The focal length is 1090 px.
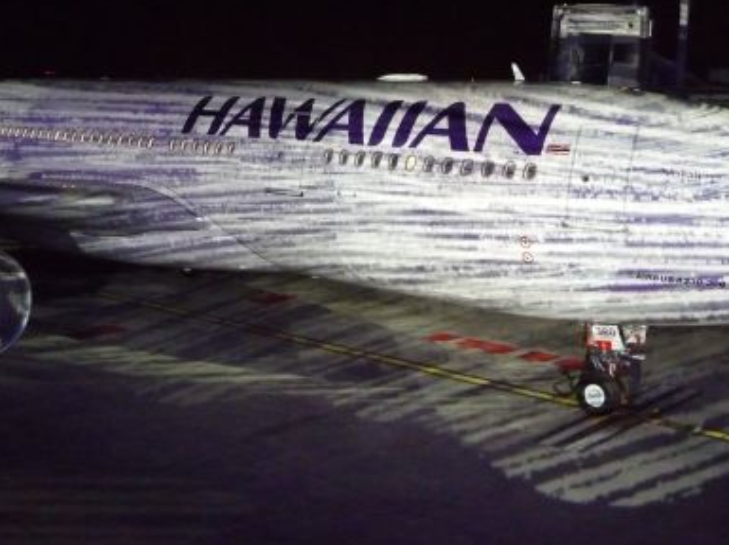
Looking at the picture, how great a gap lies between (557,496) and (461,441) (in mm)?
1564

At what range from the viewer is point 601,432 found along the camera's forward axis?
35.6ft

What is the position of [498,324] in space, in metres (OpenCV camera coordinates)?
(1.95, 0.75, 15.84)

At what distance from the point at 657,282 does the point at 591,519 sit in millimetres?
2968

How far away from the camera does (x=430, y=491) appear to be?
365 inches

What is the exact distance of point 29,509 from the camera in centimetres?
864

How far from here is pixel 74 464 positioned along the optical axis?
9684 mm

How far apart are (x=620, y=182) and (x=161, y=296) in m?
8.72

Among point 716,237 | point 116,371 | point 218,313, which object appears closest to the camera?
point 716,237

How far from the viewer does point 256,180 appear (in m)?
13.9

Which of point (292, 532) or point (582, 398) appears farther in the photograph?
point (582, 398)

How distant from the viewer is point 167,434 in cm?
1060

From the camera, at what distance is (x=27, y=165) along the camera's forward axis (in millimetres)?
17377

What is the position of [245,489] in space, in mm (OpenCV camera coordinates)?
(-1000, 1811, 9240)

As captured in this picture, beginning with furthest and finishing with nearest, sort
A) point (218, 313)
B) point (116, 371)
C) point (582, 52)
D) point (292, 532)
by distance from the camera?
1. point (582, 52)
2. point (218, 313)
3. point (116, 371)
4. point (292, 532)

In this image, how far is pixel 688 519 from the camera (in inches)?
346

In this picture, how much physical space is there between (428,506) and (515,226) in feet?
12.2

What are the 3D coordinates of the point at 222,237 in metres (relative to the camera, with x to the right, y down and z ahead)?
(-1.84, -0.46, 14.11)

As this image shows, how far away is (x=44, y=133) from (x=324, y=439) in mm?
9199

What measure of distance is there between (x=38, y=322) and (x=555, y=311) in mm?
7659

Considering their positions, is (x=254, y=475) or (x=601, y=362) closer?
(x=254, y=475)

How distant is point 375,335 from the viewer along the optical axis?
1490 centimetres

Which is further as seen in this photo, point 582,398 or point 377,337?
point 377,337
